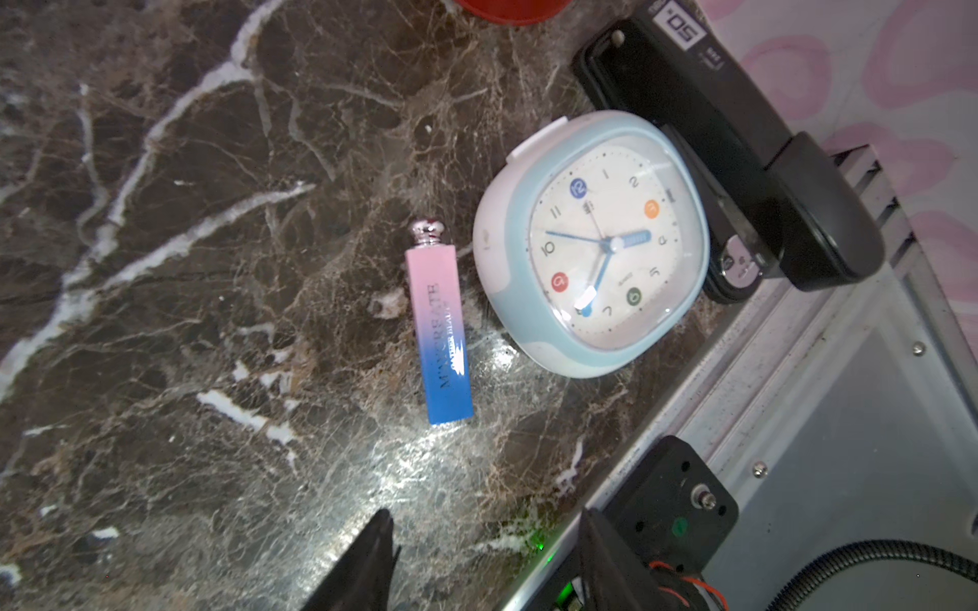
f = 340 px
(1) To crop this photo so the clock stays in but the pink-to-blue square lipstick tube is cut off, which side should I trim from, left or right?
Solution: left
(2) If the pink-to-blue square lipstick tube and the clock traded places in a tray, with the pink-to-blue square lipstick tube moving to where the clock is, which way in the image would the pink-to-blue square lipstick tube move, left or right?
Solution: right
